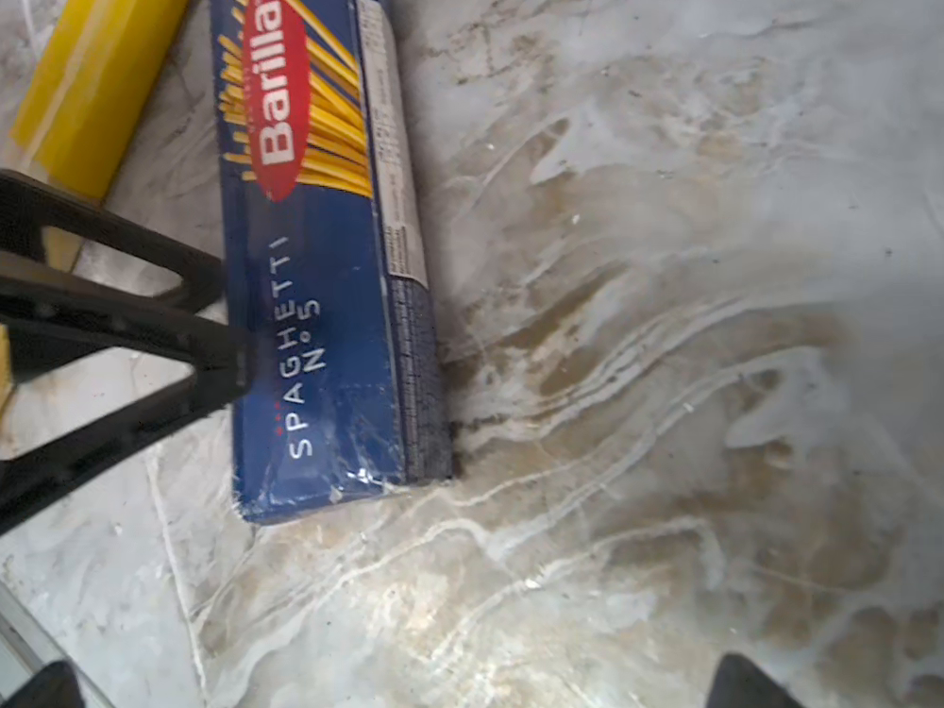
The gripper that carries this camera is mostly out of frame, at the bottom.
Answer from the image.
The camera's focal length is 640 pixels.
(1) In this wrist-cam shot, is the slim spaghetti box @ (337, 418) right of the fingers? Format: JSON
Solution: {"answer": false}
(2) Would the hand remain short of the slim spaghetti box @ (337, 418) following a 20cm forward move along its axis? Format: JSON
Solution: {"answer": false}
